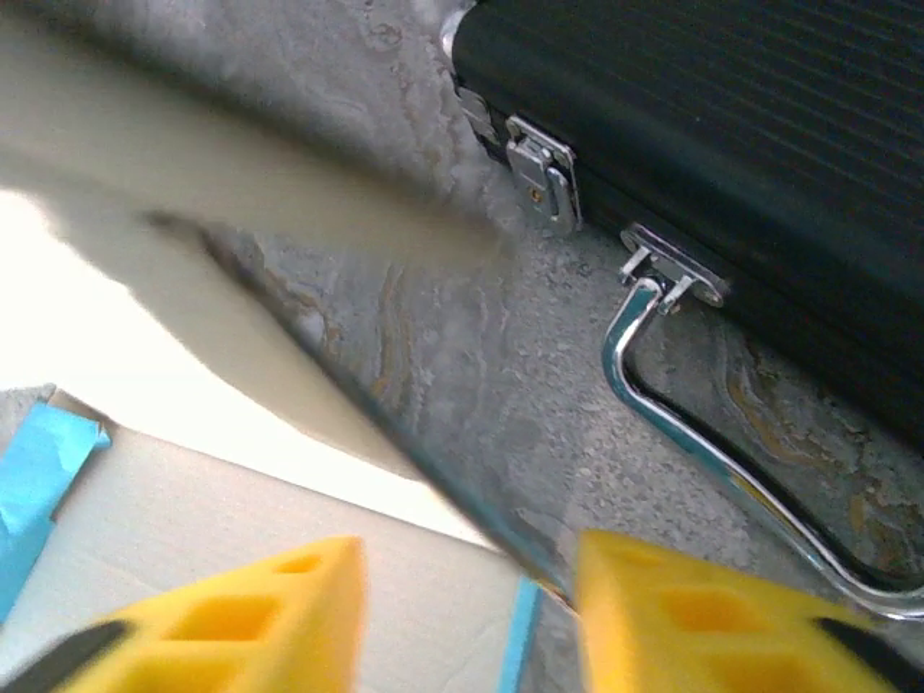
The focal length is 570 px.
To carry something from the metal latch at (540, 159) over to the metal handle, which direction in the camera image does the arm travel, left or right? Right.
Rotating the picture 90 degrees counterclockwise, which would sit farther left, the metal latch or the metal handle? The metal latch.
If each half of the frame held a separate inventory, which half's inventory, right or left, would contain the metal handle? Right.
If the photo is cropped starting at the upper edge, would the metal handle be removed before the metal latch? No.
